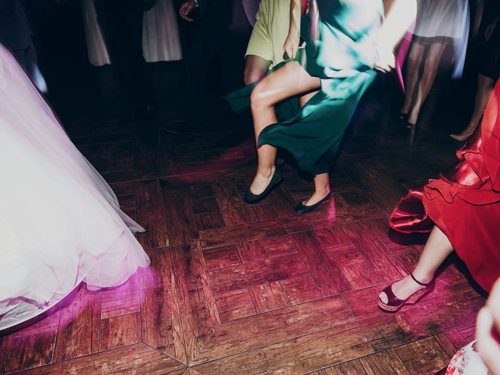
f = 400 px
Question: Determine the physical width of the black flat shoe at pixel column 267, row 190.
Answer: 0.10 m

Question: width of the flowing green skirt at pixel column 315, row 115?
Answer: 0.57 m

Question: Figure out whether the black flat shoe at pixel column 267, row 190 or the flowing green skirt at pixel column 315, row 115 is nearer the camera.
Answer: the flowing green skirt

